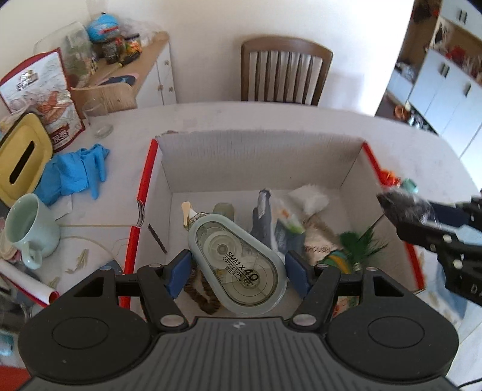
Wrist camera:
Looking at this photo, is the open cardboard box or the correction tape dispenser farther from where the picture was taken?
open cardboard box
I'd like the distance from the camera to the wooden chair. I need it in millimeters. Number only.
986
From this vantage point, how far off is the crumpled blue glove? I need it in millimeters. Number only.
310
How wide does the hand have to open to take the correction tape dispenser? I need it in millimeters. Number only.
45
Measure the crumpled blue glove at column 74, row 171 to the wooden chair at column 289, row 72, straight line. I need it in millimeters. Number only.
1049
